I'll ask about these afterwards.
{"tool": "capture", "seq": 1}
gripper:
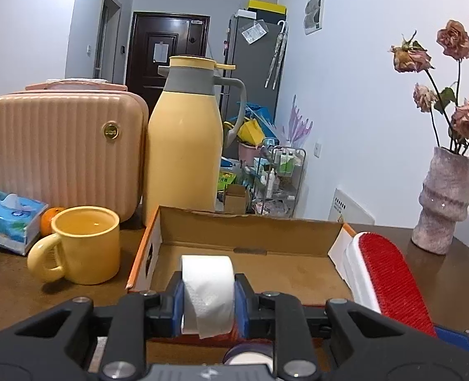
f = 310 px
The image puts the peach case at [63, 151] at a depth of 1.5 feet.
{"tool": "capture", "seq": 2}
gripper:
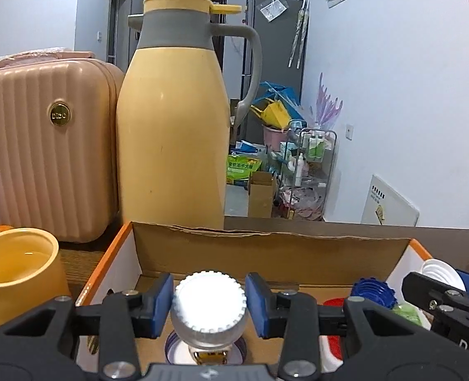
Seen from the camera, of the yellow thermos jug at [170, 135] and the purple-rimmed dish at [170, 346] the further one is the yellow thermos jug.
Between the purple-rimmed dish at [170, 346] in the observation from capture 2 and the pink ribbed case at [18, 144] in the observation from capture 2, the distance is 0.9 feet.
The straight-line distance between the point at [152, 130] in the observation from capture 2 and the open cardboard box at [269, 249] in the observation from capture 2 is 0.6 feet.
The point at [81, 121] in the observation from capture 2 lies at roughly 1.0 feet from the camera.
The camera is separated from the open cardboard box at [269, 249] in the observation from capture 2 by 1.1 feet.
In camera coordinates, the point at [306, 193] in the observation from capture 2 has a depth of 6.7 feet.
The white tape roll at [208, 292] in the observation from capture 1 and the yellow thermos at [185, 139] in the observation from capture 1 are 1.3 feet apart.
